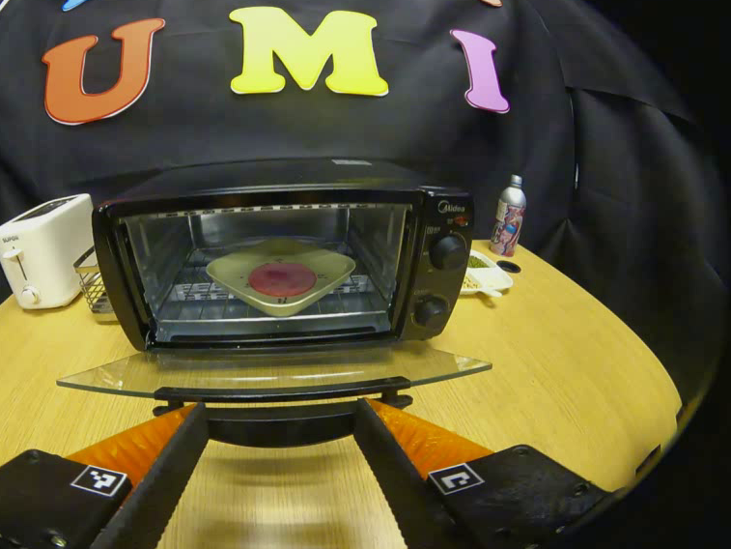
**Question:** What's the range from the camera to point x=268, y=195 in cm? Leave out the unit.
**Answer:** 20.6

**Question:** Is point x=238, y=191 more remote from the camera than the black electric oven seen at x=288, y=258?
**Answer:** No

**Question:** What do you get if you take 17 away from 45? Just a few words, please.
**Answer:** It's 28.

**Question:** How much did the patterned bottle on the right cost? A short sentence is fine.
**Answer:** I can't tell from the photo what the bottle cost.

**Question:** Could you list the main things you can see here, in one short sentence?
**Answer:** I can see an open black toaster oven with a dish inside, a white toaster, a wire basket, a white tray, a bottle, and colourful letters on a black curtain.

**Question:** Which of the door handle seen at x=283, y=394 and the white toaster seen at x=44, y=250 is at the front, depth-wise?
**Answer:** door handle

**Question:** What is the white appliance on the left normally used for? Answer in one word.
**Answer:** Toasting

